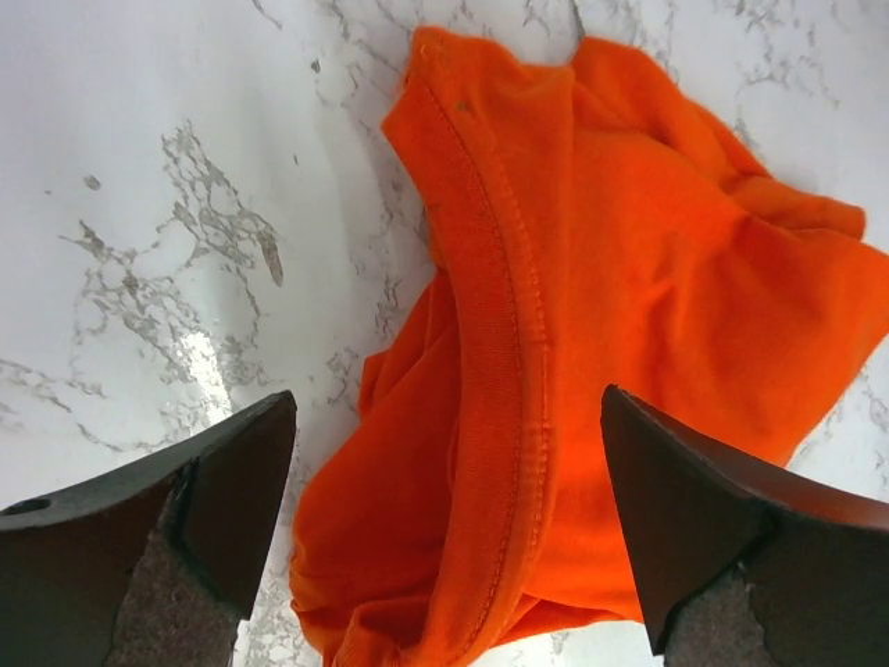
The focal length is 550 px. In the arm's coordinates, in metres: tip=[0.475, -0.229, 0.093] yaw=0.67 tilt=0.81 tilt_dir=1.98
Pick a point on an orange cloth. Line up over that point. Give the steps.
Orange cloth: pixel (616, 242)
Spot straight below the gripper: (418, 377)
Offset right in the picture ≈ 0.072 m
Offset up in the picture ≈ 0.046 m
Picture right, in the arm's axes = (cos(yaw), sin(yaw)) = (cos(0.67), sin(0.67)) = (0.784, 0.621)
Picture up, in the arm's axes = (-sin(yaw), cos(yaw)) = (-0.621, 0.784)
Move = offset right × picture right + offset up × picture up = 0.072 × (0.784, 0.621) + 0.046 × (-0.621, 0.784) = (0.028, 0.081) m
New position = tip + move = (0.475, -0.229) + (0.028, 0.081) = (0.503, -0.148) m
Distance to move = √(0.028² + 0.081²) = 0.086 m
Already lined up (within 0.02 m)? 0.086 ≥ 0.02, so no
